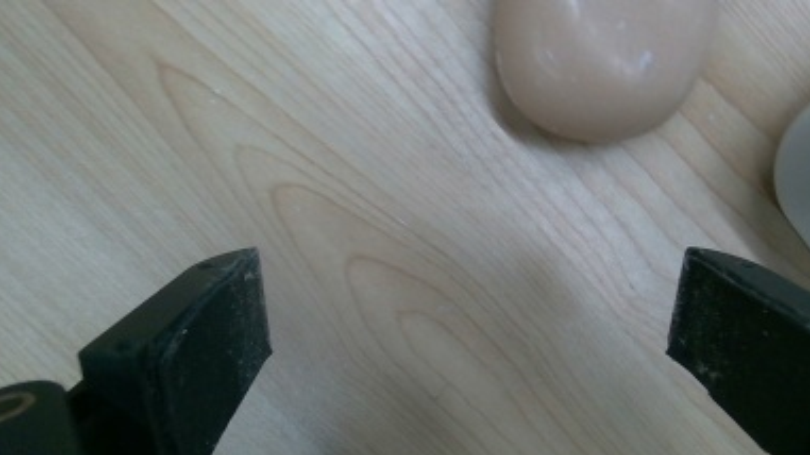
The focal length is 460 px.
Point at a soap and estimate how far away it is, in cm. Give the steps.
Pixel: (598, 58)
Endpoints: (498, 71), (698, 71)
Size in pixels = 698 - 498 = 200 px
True size ≈ 5.0 cm
Depth = focal length × true size / size in pixels = 460 × 5.0 / 200 = 11.5 cm
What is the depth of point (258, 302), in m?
0.091
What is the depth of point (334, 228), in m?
0.134
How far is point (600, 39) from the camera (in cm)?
10.8
